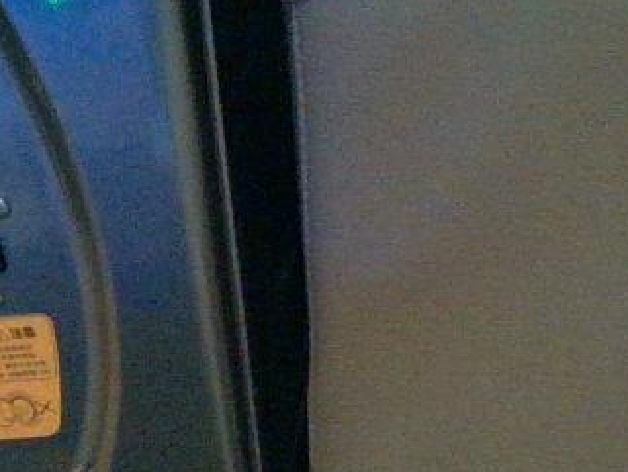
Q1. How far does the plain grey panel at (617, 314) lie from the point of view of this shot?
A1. 29.3 cm

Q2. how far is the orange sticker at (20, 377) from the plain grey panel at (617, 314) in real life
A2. 23.8 cm

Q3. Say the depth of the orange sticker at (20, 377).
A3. 31.6 cm

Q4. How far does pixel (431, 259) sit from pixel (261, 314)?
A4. 7.3 cm

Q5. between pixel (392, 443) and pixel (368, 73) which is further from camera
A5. pixel (392, 443)

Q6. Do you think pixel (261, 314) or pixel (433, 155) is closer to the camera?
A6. pixel (433, 155)

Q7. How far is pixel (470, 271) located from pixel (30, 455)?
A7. 20.4 cm

